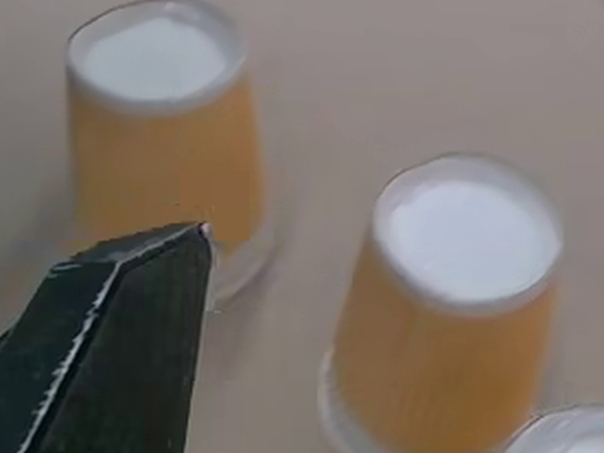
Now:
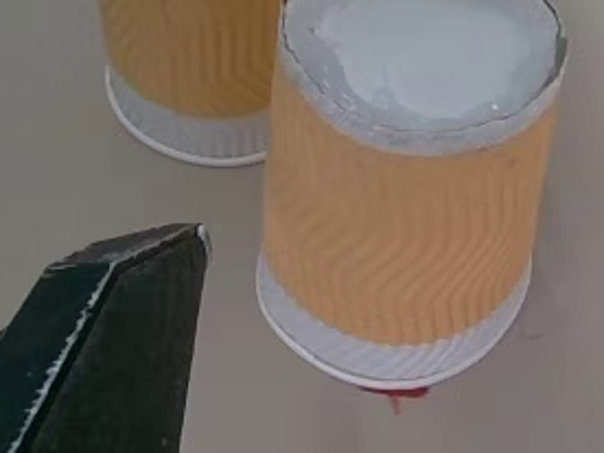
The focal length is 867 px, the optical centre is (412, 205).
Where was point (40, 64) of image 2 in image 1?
[271, 336]
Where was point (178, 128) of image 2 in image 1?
[374, 441]
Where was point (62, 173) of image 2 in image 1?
[263, 452]
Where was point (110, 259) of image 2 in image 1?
on the gripper
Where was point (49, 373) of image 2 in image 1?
on the gripper
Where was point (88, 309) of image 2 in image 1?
on the gripper
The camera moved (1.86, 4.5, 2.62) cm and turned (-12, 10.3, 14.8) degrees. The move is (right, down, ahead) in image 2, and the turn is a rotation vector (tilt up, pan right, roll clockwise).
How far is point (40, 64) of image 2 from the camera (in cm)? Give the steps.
In image 1: (271, 336)
Lens distortion: small
Corrected for the turn = (271, 336) rotated by (12, -10.3, -14.8) degrees = (125, 210)
Shift in y = 210 - 64 = 146 px
Pixels from centre = 210 - 205 = 5 px
Depth = (focal length * move down - pixels from centre * move ahead) / shift = (867 * 4.5 - 5 * 2.62) / 146 = (3901.5 - 13.1) / 146 = 3888.4 / 146 = 26.6 cm
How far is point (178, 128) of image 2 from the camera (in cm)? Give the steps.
In image 1: (374, 441)
Lens distortion: small
Corrected for the turn = (374, 441) rotated by (12, -10.3, -14.8) degrees = (258, 280)
Shift in y = 280 - 128 = 152 px
Pixels from centre = 280 - 205 = 75 px
Depth = (focal length * move down - pixels from centre * move ahead) / shift = (867 * 4.5 - 75 * 2.62) / 152 = (3901.5 - 196.5) / 152 = 3705 / 152 = 24.4 cm
